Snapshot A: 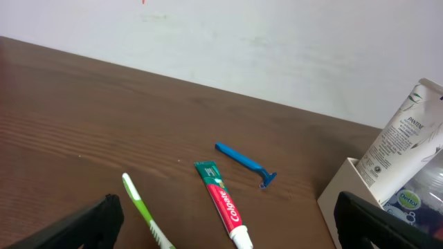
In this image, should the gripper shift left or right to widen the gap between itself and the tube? left
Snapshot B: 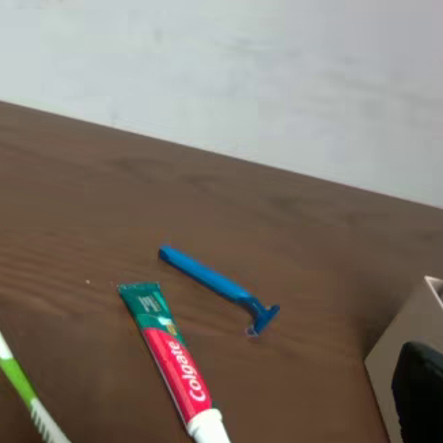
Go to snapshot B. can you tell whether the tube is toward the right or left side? left
